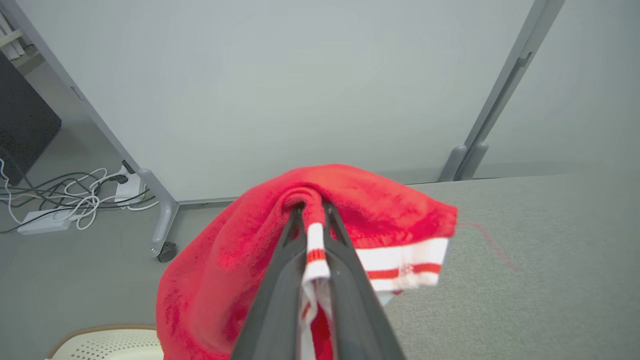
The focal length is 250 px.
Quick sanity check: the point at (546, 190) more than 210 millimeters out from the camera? yes
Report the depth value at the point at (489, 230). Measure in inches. 15.1 inches
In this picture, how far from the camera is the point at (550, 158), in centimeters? 76.7 centimeters
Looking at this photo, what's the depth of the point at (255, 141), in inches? 25.4 inches
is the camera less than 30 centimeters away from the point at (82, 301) no
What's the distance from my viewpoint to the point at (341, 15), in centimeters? 44.1 centimeters
